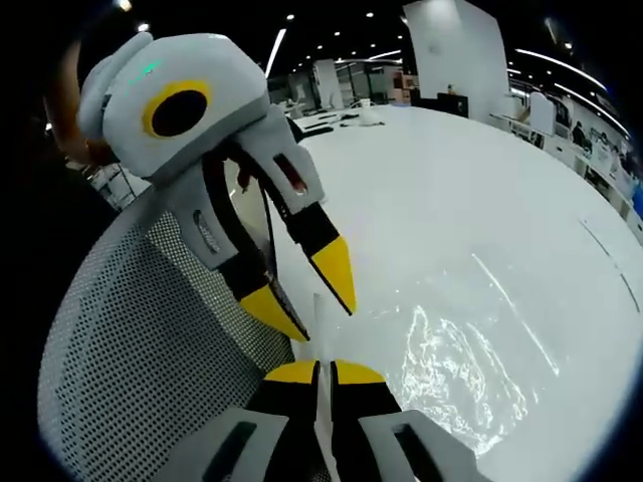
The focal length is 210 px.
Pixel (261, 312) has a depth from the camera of 12.2 centimetres.
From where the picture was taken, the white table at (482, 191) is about 28.2 centimetres away.
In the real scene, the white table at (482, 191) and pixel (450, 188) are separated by 6.7 centimetres, point to point.
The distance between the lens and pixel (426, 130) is 61.5 centimetres.
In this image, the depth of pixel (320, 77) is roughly 390.8 centimetres.
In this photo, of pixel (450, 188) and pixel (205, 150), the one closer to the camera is pixel (205, 150).
